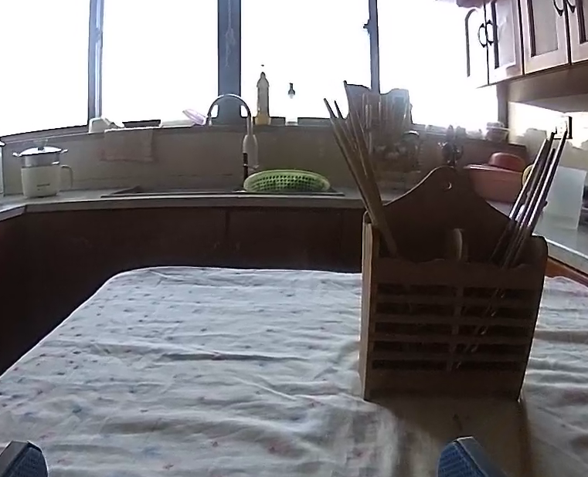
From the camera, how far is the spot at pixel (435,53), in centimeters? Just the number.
210.8
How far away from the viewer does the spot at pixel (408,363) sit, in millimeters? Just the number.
364
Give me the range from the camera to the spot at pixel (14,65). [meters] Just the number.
2.044
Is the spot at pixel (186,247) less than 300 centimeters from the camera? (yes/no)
yes
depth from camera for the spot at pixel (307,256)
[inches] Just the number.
59.3
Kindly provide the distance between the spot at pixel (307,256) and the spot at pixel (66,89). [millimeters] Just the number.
1521
